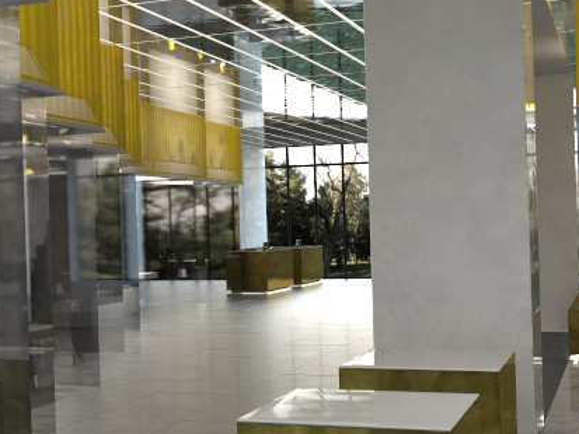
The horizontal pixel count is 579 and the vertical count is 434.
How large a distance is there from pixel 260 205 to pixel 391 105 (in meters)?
40.1

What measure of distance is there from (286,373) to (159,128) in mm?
15686

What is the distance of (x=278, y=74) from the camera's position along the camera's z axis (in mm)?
28509

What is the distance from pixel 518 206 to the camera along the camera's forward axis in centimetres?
1318

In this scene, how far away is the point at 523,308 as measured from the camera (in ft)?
43.2

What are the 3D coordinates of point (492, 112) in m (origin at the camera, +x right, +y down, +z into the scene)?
(2.05, -1.09, 13.24)

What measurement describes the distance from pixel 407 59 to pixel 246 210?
38046 millimetres

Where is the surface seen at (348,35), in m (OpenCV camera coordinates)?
(1.03, -3.39, 23.17)

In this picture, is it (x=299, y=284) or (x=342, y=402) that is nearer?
(x=342, y=402)

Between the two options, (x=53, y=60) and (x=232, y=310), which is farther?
(x=232, y=310)

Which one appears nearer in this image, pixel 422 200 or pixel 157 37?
pixel 422 200

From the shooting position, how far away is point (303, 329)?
91.0ft

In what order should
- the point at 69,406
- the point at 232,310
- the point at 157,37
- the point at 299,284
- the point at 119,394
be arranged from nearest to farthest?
the point at 69,406
the point at 119,394
the point at 157,37
the point at 232,310
the point at 299,284

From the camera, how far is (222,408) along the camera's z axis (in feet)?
51.7

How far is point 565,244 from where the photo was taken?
87.1 ft

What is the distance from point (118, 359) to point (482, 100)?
10622 millimetres

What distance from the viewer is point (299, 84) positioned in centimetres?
3071

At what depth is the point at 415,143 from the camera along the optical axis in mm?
13430

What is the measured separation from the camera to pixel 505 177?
13207mm

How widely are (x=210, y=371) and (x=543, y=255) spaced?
31.5ft

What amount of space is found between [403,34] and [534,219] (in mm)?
2542

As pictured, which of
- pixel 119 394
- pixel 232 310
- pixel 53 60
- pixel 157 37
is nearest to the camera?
pixel 53 60

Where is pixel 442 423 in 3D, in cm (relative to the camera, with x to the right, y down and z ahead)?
(87, 124, 746)
